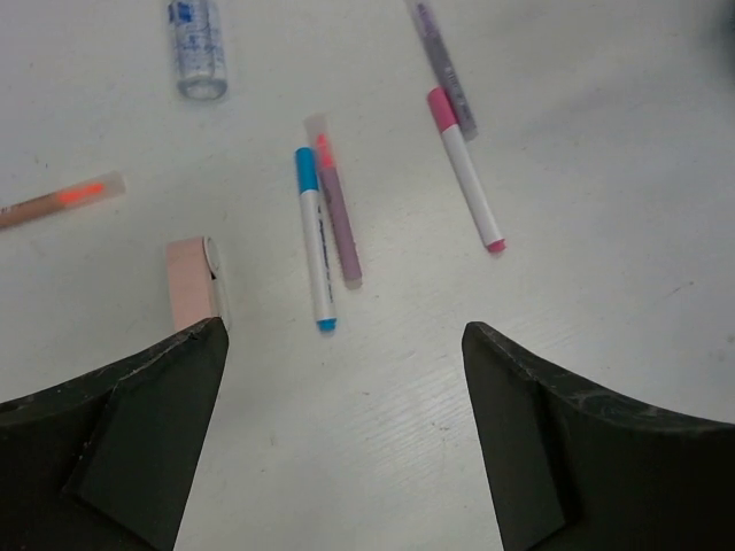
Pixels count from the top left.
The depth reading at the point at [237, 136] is 308 millimeters.
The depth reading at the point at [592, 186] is 325 millimeters.
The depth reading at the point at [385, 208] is 311 millimeters.
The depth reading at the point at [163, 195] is 299 millimeters.
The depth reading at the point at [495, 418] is 115 millimeters.
